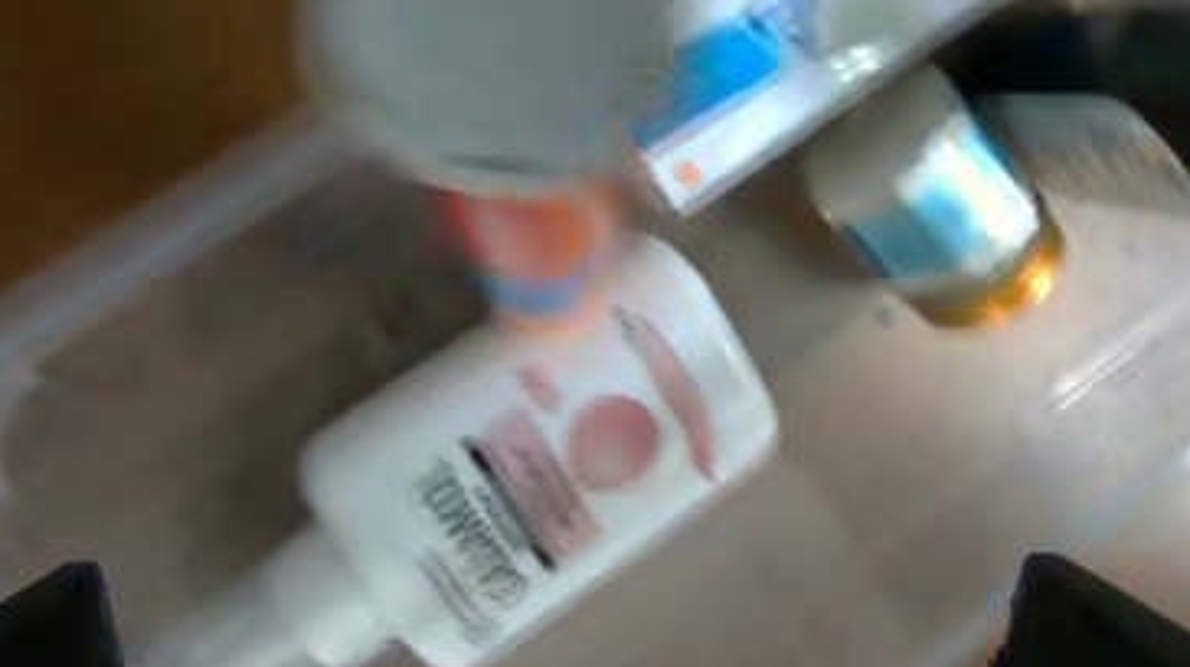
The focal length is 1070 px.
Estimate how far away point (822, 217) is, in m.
0.248
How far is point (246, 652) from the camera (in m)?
0.223
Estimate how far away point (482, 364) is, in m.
0.224
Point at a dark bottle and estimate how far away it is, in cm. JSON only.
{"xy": [1168, 106], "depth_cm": 21.2}
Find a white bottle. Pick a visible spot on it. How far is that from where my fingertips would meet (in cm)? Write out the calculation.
Where the fingertips would meet: pixel (564, 616), depth ≈ 9.5 cm
White bottle: pixel (521, 465), depth ≈ 22.4 cm
Ahead = object depth - fingertip depth = 22.4 - 9.5 = 12.9 cm
Right of the fingertips ≈ -1.0 cm
Down from the fingertips ≈ 1.4 cm
Distance = sqrt(ahead^2 + right^2 + down^2) = sqrt(12.9^2 + (-1.0)^2 + 1.4^2) = 13.0 cm
